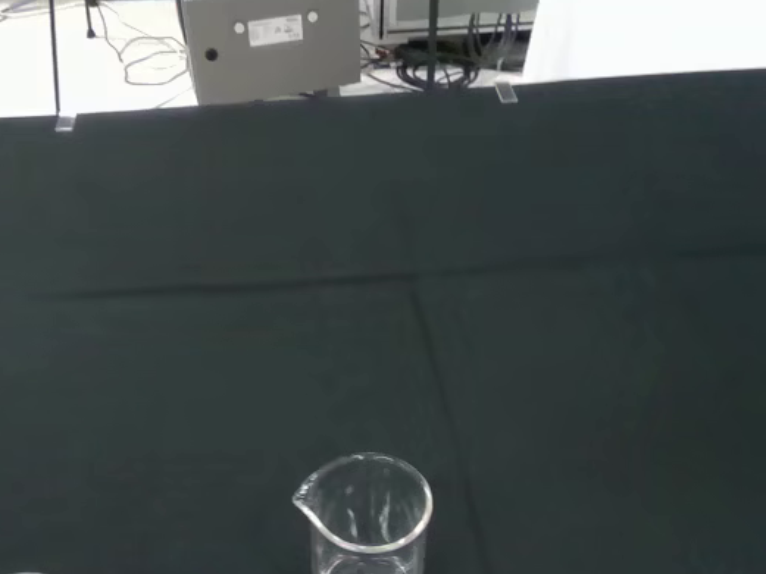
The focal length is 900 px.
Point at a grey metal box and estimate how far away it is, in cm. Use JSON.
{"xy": [263, 38], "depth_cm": 202.6}
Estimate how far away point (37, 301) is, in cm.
77.1
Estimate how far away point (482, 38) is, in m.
2.41
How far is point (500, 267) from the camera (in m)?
0.78
